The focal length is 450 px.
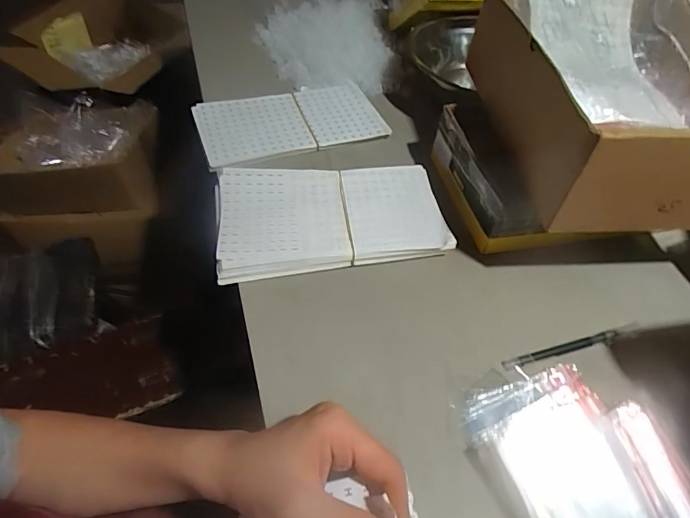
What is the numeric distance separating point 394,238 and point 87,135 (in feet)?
3.597

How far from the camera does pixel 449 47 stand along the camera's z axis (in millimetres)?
751

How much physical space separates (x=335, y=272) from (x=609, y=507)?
286 millimetres

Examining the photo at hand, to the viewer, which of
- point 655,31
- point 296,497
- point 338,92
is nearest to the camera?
point 296,497

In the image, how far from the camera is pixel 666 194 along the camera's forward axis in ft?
1.201

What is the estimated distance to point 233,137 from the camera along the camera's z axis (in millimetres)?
660

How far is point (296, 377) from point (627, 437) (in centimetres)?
26.6

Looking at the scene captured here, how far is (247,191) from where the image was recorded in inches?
19.77

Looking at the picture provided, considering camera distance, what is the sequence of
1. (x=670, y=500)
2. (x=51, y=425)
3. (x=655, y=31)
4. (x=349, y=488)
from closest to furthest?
(x=349, y=488) < (x=670, y=500) < (x=51, y=425) < (x=655, y=31)

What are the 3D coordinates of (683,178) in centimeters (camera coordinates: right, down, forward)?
(26.8, -6.4, 35.4)

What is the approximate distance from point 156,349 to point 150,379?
5.1 cm

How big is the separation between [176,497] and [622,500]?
321mm

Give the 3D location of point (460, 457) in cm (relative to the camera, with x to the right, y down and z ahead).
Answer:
(8.8, 15.3, 34.3)

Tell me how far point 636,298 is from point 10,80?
4.695 ft

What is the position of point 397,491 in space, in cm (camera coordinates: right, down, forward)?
(3.0, 13.5, 26.0)

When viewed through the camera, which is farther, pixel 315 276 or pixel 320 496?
pixel 315 276

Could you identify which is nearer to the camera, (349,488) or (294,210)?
(349,488)

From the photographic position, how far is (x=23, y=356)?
70.2 cm

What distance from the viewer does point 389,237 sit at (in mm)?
462

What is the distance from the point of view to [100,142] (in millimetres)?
1194

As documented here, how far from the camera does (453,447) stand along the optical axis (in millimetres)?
348

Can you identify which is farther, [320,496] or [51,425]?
[51,425]

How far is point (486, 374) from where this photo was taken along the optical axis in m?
0.384
